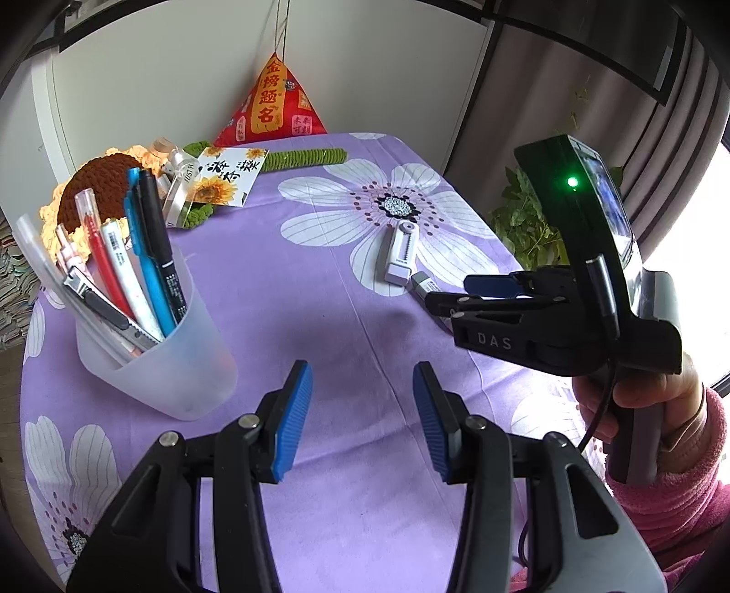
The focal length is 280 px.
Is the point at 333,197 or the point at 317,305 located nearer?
the point at 317,305

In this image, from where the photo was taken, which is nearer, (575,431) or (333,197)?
(575,431)

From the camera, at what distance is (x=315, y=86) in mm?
485

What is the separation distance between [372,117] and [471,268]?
0.552 m

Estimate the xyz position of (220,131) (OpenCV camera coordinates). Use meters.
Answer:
(-0.321, -0.366, 0.472)

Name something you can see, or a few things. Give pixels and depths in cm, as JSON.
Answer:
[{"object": "frosted plastic cup", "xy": [173, 360], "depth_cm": 9.7}]

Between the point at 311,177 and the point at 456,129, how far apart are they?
2.152ft

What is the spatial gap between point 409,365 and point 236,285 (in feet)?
0.510

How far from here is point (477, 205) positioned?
2.760 feet

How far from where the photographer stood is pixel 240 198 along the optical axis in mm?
250

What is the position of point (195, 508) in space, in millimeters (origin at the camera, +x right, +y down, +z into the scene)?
(-49, 60, 51)

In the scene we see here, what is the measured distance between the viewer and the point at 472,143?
29.77 inches

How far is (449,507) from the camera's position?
0.469ft

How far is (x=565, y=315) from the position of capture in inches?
3.91

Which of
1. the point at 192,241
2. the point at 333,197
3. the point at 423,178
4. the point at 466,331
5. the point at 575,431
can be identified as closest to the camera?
the point at 466,331

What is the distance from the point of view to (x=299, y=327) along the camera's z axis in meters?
0.206

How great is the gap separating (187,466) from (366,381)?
0.141 m

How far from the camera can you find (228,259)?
0.232m
